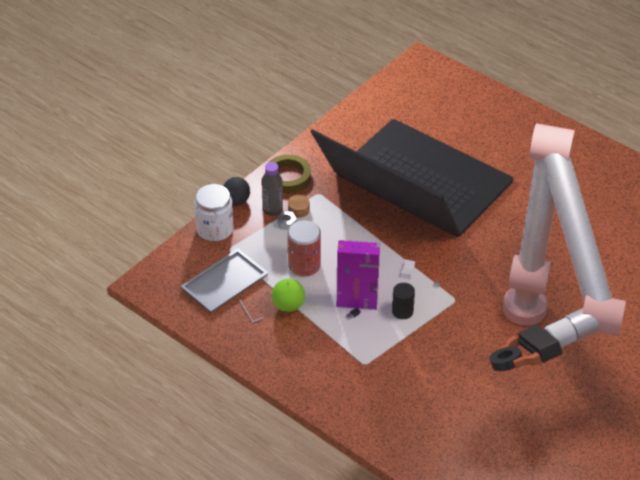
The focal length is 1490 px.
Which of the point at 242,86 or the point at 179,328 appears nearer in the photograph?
the point at 179,328

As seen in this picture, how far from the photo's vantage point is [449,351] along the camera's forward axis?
3.177m

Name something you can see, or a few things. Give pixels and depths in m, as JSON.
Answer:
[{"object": "ball", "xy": [238, 190], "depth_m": 3.438}]

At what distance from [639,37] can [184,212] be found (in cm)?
175.2

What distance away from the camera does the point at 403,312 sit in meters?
3.219

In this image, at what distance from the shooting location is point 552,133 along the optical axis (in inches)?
117.54

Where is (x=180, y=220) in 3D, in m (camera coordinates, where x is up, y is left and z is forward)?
(0.059, 0.425, 4.547)

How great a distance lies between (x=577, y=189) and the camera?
297.9 centimetres

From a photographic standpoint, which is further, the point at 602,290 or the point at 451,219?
the point at 451,219

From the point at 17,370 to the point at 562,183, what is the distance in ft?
5.981

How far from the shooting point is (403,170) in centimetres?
355.0

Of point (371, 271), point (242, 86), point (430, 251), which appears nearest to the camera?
point (371, 271)

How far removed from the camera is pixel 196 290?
329.1cm

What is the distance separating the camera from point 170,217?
4.555 m

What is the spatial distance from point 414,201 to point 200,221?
48.5 centimetres

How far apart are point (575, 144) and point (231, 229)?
88.1 centimetres

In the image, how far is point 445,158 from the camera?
358.1cm

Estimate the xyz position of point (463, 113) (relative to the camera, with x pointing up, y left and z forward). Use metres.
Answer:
(0.315, -0.357, 3.714)
